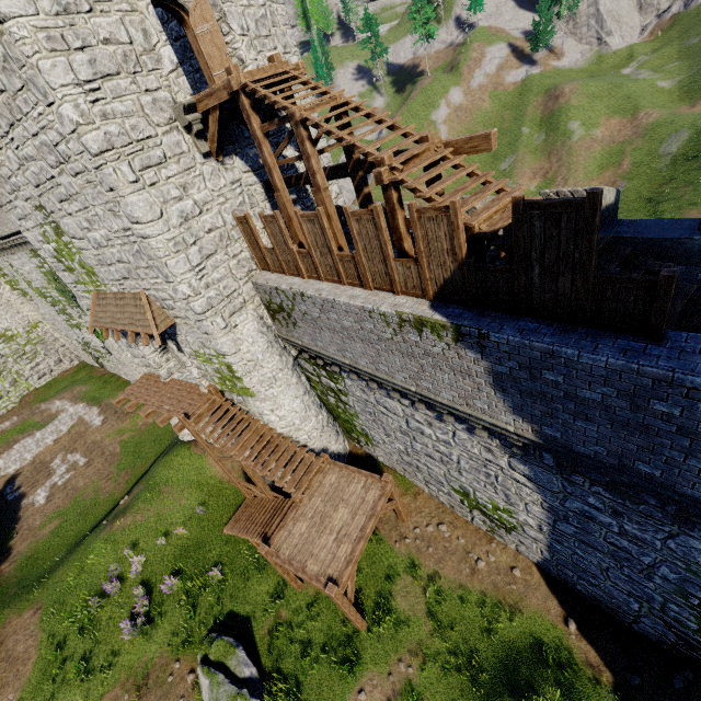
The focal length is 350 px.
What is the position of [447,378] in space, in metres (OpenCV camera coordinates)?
(2.28, 0.66, 8.23)

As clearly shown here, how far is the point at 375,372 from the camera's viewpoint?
415 inches

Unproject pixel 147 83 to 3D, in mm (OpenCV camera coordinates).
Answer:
(-5620, -7378, 9695)

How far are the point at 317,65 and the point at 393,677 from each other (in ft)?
280

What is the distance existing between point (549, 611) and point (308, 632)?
8.21 metres

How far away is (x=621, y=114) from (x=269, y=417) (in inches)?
2462

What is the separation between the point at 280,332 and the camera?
14.2m

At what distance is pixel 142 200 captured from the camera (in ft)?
32.4

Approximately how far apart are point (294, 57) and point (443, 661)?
2226 cm

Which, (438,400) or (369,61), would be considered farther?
(369,61)

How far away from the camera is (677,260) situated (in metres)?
7.18

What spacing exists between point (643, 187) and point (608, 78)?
2486 cm

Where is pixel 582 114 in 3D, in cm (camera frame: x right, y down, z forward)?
(3247, -3308, 4912)

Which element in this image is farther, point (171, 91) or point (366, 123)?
point (171, 91)

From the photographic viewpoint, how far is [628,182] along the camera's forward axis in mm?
42438

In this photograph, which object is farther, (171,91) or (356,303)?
(171,91)

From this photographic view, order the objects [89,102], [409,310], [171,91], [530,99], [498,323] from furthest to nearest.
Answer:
[530,99]
[171,91]
[89,102]
[409,310]
[498,323]

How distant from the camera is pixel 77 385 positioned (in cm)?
3309

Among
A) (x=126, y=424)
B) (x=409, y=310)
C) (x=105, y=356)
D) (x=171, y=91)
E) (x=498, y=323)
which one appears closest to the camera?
(x=498, y=323)

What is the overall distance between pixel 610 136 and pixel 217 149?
57.4 metres

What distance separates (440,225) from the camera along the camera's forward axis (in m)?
6.58

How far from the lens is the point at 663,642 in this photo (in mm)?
9430

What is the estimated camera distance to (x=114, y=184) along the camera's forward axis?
9523mm
